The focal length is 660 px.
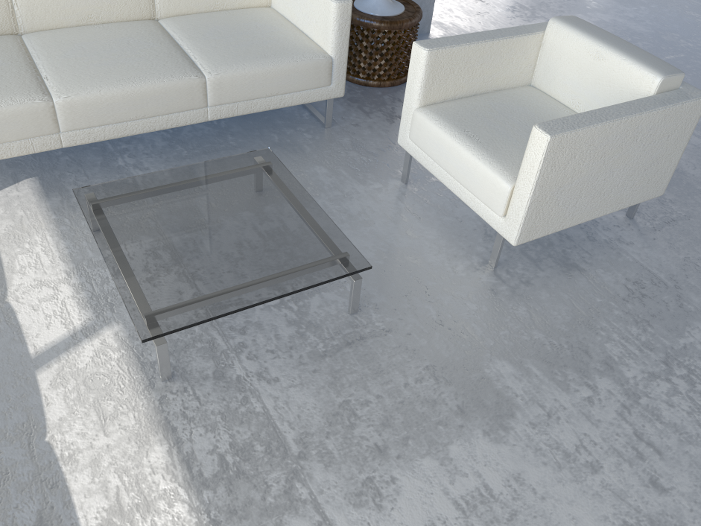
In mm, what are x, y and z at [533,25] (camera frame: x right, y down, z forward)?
(750, -975, 2702)

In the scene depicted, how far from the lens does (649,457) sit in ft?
6.09

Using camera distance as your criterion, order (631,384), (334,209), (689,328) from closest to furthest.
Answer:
(631,384) < (689,328) < (334,209)

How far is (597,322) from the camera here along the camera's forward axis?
7.42ft

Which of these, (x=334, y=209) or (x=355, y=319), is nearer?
(x=355, y=319)

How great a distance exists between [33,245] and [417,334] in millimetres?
1360

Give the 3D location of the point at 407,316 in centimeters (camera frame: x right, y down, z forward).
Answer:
(19, 18, 220)

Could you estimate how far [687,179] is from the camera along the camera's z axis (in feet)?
9.98

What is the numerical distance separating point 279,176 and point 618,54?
1315 millimetres

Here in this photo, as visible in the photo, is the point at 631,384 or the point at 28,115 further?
the point at 28,115

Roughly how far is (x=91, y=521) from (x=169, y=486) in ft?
0.62

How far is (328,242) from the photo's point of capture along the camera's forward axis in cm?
216

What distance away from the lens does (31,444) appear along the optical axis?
1727mm

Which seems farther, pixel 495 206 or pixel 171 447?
pixel 495 206

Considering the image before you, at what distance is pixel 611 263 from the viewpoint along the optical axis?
2517 millimetres

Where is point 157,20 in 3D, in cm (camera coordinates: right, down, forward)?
(-87, -110, 300)

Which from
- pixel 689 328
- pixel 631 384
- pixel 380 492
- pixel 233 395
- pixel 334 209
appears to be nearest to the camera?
pixel 380 492

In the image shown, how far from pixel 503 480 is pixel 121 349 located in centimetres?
117

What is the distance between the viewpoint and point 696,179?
3.05 meters

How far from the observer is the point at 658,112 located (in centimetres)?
223

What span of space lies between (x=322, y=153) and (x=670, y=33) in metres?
3.01

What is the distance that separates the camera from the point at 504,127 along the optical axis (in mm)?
2457

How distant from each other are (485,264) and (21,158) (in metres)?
1.90
